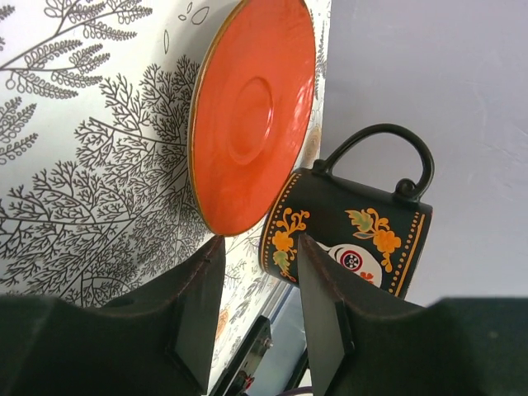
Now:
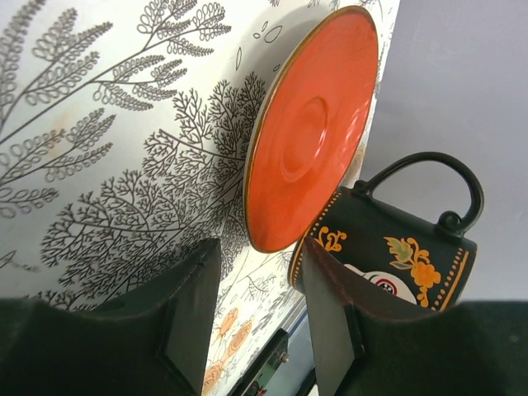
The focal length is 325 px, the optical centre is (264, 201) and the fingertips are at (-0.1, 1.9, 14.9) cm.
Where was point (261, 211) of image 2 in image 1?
[214, 197]
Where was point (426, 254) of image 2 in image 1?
[386, 222]
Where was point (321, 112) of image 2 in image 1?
[264, 92]
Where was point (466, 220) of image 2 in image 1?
[420, 186]
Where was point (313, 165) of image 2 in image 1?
[265, 146]
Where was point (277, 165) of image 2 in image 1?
[225, 148]
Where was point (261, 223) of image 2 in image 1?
[215, 209]
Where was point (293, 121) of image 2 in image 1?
[234, 102]
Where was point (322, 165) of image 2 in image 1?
[274, 145]
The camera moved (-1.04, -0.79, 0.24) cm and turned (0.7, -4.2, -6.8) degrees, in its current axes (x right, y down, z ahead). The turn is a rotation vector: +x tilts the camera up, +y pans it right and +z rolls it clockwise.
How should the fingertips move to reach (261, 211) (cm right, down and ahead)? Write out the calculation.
In image 1: (214, 197)
Lens distortion: small
Corrected for the turn = (214, 197) rotated by (-0.7, 4.2, 6.8) degrees = (239, 197)
Disparity in x = 239 - 261 = -22 px
Pixels from centre = 239 - 264 = -25 px
Depth = (focal length * move right - pixels from centre * move ahead) / disparity = (325 * (-1.04) - (-25) * 0.24) / (-22) = (-338 - (-6)) / (-22) = -332 / (-22) = 15.1 cm
Right of the camera = (x - centre x) * depth / focal length = (261 - 264) * 15.1 / 325 = -0.1 cm
Down from the camera = (y - centre y) * depth / focal length = (211 - 201) * 15.1 / 325 = 0.5 cm
From the fingertips = (right, down, depth) - fingertips = (-0.1, 0.5, 15.1) - (-0.1, 1.9, 14.9) = (0.0, -1.4, 0.2) cm
Between the fingers? maybe
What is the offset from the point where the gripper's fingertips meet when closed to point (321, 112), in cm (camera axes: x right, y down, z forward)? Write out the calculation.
In image 1: (264, 92)
Lens distortion: small
Corrected for the turn = (264, 92) rotated by (-0.7, 4.2, 6.8) degrees = (300, 98)
Disparity in x = 300 - 321 = -21 px
Pixels from centre = 300 - 264 = 36 px
Depth = (focal length * move right - pixels from centre * move ahead) / disparity = (325 * (-1.04) - 36 * 0.24) / (-21) = (-338 - 8.64) / (-21) = -346.64 / (-21) = 16.5 cm
Right of the camera = (x - centre x) * depth / focal length = (321 - 264) * 16.5 / 325 = 2.9 cm
Down from the camera = (y - centre y) * depth / focal length = (112 - 201) * 16.5 / 325 = -4.5 cm
From the fingertips = (right, down, depth) - fingertips = (2.9, -4.5, 16.5) - (-0.1, 1.9, 14.9) = (3.0, -6.4, 1.6) cm
Between the fingers? no
